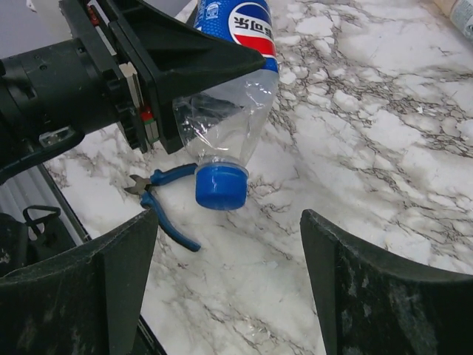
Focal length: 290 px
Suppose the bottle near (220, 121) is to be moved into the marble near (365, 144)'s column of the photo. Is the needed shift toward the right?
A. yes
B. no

A

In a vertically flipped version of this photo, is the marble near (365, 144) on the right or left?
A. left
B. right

B

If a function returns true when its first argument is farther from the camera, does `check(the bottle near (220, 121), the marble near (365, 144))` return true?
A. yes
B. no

B

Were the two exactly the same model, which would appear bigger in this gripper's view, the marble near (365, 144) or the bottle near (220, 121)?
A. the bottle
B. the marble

A

